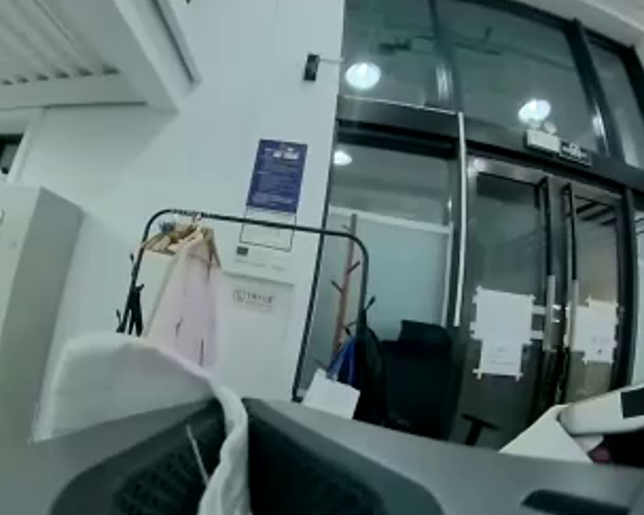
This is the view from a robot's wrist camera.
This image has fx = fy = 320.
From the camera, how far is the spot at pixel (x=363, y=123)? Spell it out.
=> Two hundred twenty-eight centimetres
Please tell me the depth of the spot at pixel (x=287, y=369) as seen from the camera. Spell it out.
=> One hundred seventy-one centimetres
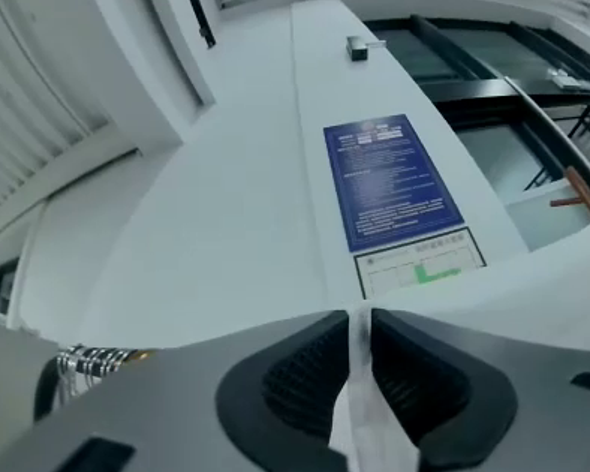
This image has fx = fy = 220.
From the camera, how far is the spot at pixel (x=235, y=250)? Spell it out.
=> Sixty-three centimetres
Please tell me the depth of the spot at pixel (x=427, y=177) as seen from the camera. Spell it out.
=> Fifty-three centimetres
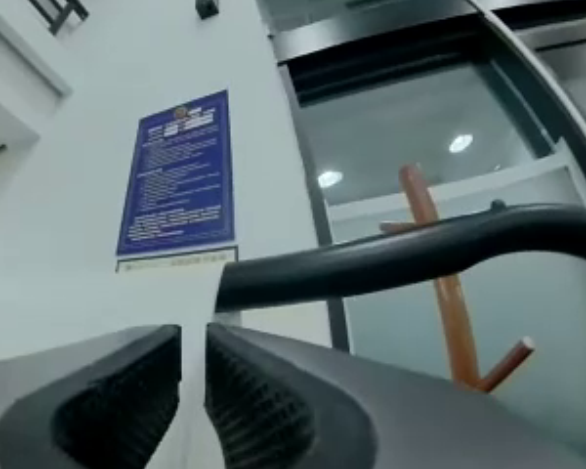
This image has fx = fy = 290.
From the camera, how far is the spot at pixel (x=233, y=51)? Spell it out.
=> Eighty-two centimetres
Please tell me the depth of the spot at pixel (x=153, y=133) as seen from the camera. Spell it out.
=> Seventy-four centimetres
